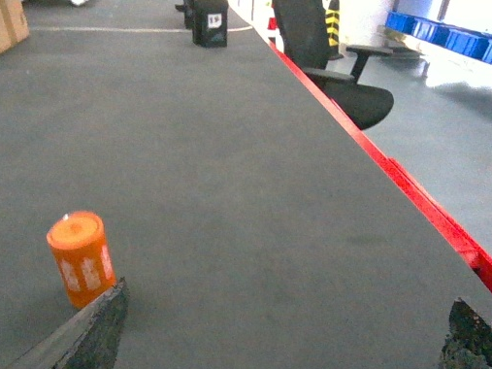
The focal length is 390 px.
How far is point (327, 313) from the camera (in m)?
0.37
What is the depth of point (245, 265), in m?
0.41
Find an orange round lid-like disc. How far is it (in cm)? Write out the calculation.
Position in the image: (77, 230)
Edge pixels: (48, 239), (101, 222)
Size in the image = sqrt((101 - 48)^2 + (239 - 222)^2) = 56 px
True size ≈ 4.3 cm
Depth = focal length * true size / size in the image = 390 * 4.3 / 56 = 29.9 cm
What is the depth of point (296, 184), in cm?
55.8
